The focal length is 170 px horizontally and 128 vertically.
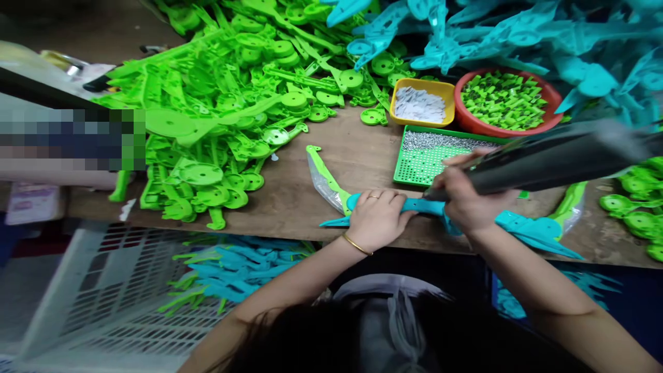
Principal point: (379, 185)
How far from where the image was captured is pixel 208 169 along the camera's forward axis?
0.258 metres

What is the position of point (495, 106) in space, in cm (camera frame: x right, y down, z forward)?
(22.3, -20.2, 32.2)

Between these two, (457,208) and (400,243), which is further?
(400,243)

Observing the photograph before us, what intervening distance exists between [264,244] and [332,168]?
71.2cm

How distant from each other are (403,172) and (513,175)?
0.205 meters

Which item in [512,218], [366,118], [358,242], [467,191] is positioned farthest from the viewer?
[366,118]

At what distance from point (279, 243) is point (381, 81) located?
83.2cm

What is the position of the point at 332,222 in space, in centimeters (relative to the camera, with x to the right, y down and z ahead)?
(-7.9, 7.9, 27.8)

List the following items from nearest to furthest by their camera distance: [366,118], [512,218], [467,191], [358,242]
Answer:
[467,191] → [358,242] → [512,218] → [366,118]

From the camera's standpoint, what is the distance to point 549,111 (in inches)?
12.01

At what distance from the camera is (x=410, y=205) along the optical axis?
0.292m

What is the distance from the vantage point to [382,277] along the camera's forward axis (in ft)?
1.116

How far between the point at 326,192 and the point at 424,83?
330 mm

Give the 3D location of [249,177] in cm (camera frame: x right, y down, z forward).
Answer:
(-23.8, -2.1, 30.7)

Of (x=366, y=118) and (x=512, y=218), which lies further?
(x=366, y=118)

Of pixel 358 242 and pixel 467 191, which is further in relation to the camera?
pixel 358 242

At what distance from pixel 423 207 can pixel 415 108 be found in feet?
0.818

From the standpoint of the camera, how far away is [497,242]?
19.7 cm

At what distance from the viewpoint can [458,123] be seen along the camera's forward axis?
1.087 ft

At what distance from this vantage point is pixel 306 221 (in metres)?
0.305

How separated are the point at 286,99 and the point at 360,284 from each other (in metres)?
0.498

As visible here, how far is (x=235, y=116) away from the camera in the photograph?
25.2 cm

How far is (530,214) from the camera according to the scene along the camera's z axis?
333 millimetres
